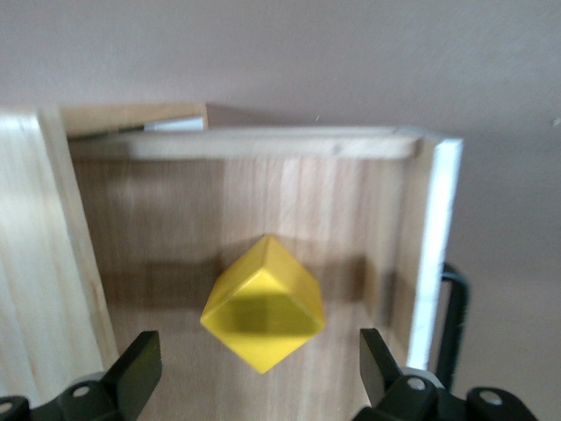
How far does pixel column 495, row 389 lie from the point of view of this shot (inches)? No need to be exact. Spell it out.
Four inches.
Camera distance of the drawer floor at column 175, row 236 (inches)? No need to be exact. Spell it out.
Eight inches.
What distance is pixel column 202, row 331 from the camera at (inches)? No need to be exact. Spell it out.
Nine inches.
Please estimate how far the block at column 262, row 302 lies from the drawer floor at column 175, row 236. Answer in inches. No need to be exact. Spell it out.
Three inches.
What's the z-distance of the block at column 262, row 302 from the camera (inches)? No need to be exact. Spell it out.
Seven inches.
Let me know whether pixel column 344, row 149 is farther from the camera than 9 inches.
No.
